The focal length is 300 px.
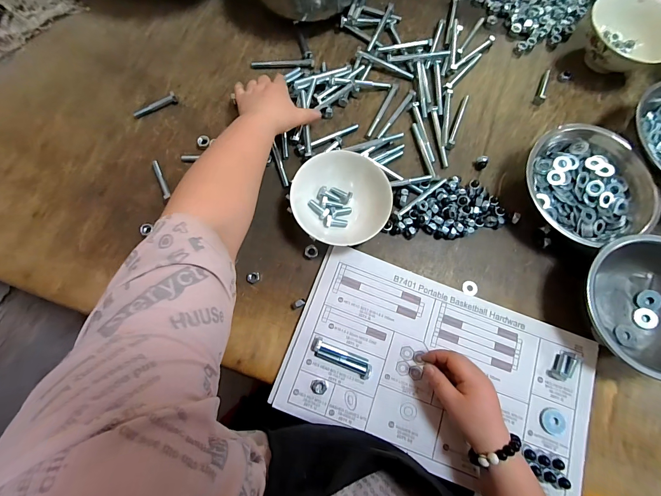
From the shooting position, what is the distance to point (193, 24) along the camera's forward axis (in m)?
0.547

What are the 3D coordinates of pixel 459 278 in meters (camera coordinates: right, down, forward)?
(0.185, 0.044, 0.437)

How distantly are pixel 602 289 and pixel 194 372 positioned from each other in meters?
0.536

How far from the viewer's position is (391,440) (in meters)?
0.370

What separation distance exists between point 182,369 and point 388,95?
498 millimetres

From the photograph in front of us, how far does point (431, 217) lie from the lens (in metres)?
0.445

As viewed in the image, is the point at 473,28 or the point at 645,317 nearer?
the point at 645,317

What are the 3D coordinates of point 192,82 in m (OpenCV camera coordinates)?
(-0.227, -0.273, 0.502)

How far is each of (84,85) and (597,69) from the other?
87.5 centimetres

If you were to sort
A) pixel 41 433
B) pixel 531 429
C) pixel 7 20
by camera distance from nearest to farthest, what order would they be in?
1. pixel 41 433
2. pixel 531 429
3. pixel 7 20

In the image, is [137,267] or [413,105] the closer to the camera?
[137,267]

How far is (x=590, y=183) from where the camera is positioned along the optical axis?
45.3 cm

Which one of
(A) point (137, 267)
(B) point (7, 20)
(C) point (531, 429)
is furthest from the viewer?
(B) point (7, 20)

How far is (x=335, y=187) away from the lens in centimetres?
44.5

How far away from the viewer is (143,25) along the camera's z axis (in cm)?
53.8

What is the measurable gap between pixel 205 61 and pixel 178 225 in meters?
0.398

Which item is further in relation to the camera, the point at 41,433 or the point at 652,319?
the point at 652,319

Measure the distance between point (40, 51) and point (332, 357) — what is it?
27.64 inches

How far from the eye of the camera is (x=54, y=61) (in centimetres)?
51.9

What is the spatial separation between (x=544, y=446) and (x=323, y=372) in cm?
28.6

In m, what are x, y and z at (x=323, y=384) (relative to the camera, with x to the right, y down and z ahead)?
(-0.008, 0.169, 0.377)

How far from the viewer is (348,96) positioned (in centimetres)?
50.9

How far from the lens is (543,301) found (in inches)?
17.37
